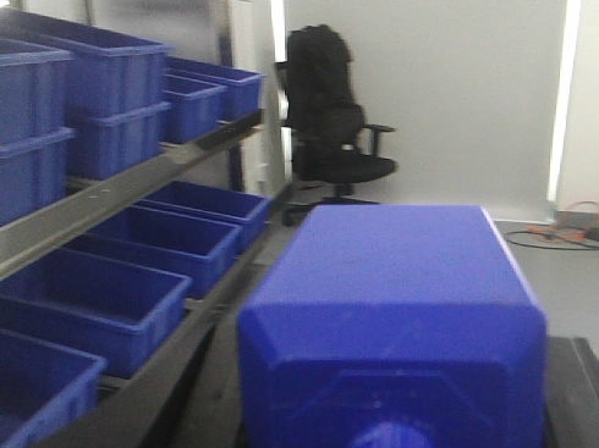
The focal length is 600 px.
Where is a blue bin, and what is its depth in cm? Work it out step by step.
Pixel: (393, 336)
Endpoints: (242, 381), (542, 383)
Apparent size = sqrt((542 - 242)**2 + (383 - 381)**2) = 300 px
True size ~ 4.2 cm
Depth = focal length * true size / apparent size = 600 * 4.2 / 300 = 8.4 cm
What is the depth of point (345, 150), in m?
3.066
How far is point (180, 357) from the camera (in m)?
0.101
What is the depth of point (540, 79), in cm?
310.1
